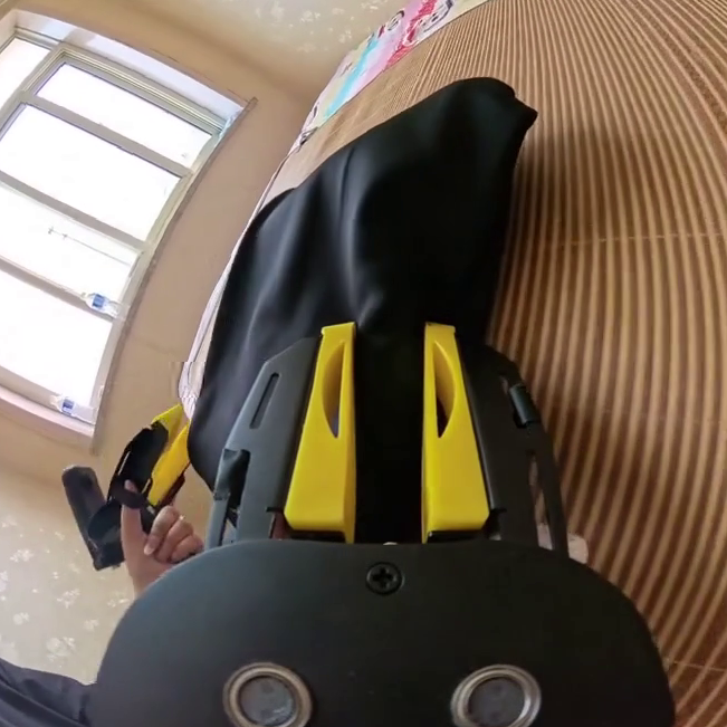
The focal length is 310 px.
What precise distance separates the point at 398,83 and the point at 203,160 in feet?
4.619

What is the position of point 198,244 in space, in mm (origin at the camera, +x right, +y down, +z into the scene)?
(-844, -587, 1398)

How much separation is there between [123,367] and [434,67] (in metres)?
1.653

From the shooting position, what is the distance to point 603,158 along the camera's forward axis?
127mm

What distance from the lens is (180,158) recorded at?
1.414 meters

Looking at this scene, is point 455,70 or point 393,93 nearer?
point 455,70

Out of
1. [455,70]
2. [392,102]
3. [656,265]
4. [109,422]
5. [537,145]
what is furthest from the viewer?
[109,422]

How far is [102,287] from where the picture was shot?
1.272 m

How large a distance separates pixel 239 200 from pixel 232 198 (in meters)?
0.038

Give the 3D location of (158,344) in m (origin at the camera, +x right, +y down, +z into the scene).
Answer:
(-1.006, -0.076, 1.356)

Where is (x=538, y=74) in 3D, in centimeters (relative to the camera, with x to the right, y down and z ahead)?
(16.4, -27.0, 18.7)

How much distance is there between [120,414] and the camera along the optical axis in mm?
1275

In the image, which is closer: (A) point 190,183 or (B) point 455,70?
(B) point 455,70

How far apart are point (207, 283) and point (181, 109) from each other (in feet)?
3.803

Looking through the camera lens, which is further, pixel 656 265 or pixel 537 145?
pixel 537 145

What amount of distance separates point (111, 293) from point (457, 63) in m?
1.755

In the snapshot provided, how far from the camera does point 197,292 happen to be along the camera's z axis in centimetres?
142.5

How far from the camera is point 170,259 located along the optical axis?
134.2cm

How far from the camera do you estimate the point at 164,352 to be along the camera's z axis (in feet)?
4.508

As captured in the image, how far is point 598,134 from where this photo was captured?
0.132 m

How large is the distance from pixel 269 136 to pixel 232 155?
25.1 cm

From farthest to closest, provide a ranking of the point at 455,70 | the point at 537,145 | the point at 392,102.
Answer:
1. the point at 392,102
2. the point at 455,70
3. the point at 537,145

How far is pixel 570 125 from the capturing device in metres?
0.150
